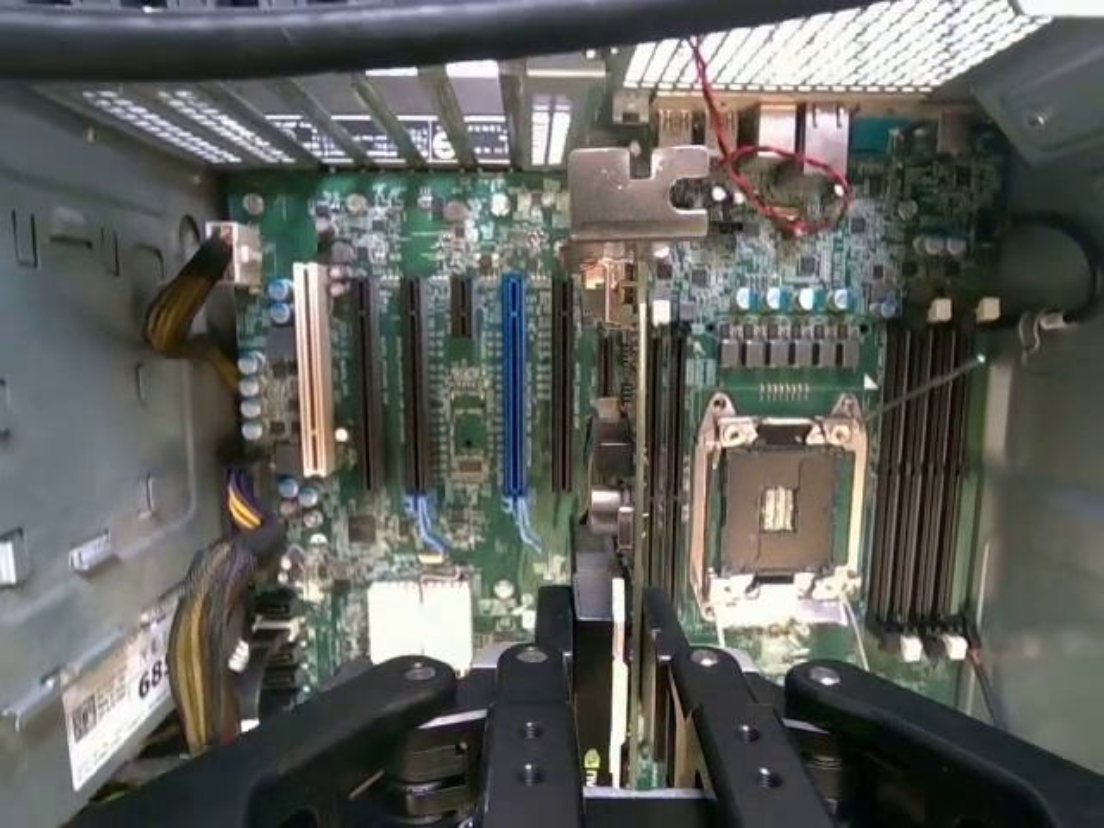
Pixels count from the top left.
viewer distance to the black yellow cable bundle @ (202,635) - 217 mm
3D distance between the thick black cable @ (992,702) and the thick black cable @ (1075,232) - 197 mm
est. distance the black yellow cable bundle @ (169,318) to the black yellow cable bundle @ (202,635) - 102 mm
